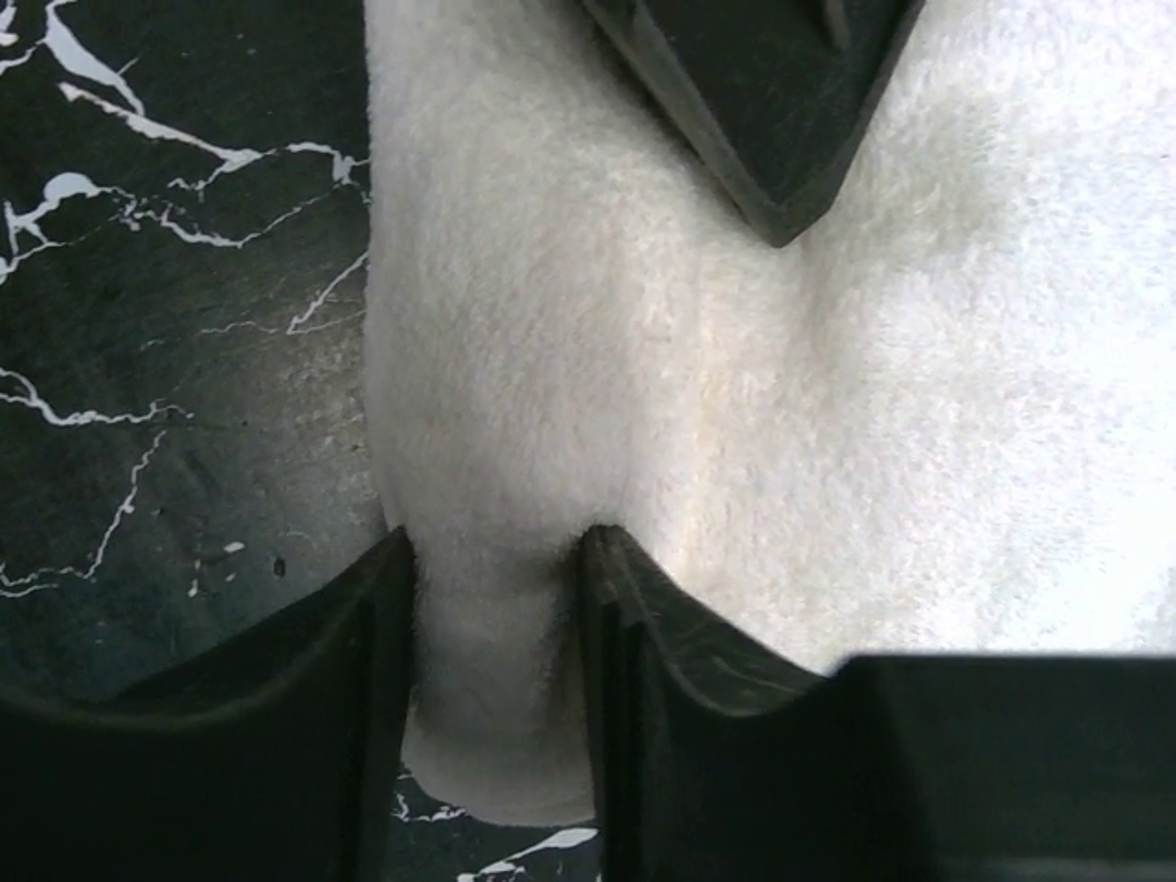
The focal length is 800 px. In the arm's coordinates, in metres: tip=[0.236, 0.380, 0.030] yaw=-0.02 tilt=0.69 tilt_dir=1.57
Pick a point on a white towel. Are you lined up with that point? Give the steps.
White towel: at (941, 427)
Spot straight below the gripper: (500, 540)
Offset right in the image ~ 0.080 m
Offset up in the image ~ 0.023 m
Image right, in the arm's axes = (cos(yaw), sin(yaw)) = (cos(-0.02), sin(-0.02)) = (1.000, -0.020)
Image up, in the arm's axes = (-sin(yaw), cos(yaw)) = (0.020, 1.000)
Move = offset right * image right + offset up * image up = 0.080 * (1.000, -0.020) + 0.023 * (0.020, 1.000) = (0.080, 0.021) m
Goal = tip + move = (0.236, 0.380) + (0.080, 0.021) = (0.316, 0.401) m
Distance to move = sqrt(0.080**2 + 0.021**2) = 0.083 m
Lined up (within 0.02 m)? 0.083 >= 0.02, so no
